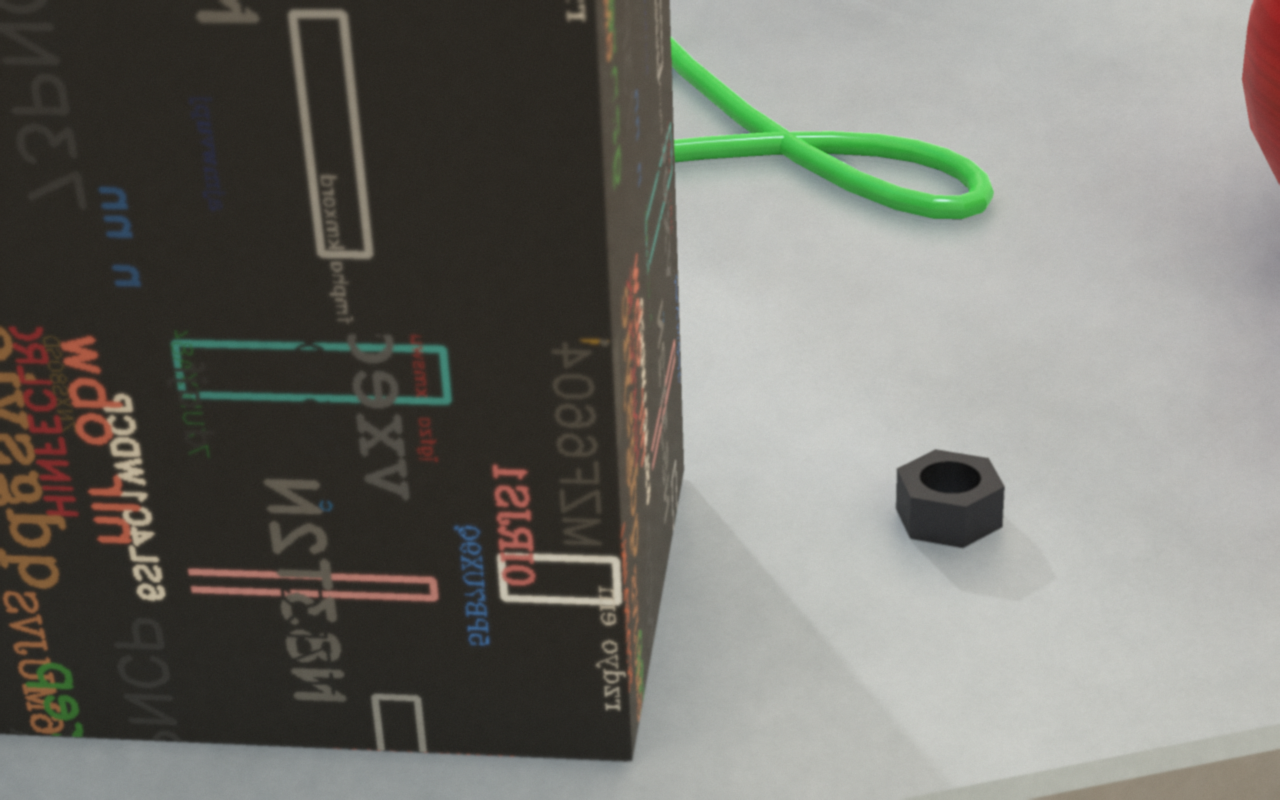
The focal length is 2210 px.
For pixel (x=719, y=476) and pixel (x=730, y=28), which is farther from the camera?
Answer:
pixel (x=730, y=28)
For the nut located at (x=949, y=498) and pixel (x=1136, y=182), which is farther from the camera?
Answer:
pixel (x=1136, y=182)
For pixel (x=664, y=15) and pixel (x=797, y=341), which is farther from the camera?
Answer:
pixel (x=797, y=341)
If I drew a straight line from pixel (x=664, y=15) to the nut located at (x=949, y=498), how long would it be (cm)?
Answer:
7.4
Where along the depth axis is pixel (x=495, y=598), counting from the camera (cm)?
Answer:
24.6
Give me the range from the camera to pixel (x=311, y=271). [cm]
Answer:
22.7
